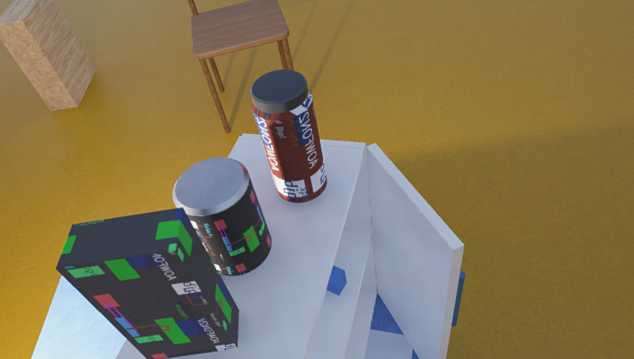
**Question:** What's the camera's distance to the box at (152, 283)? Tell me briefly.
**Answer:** Approximately 336 millimetres.

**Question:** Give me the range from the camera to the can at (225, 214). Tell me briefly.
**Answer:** That's 410 millimetres.

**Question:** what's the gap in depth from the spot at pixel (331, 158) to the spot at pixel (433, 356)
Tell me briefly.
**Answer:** by 102 millimetres

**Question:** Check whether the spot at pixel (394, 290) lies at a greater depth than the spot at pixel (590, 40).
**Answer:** Nope

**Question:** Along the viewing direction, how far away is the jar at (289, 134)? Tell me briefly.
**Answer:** Roughly 457 millimetres.

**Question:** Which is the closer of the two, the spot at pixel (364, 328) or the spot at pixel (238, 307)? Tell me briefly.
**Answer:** The spot at pixel (238, 307) is nearer the lens.

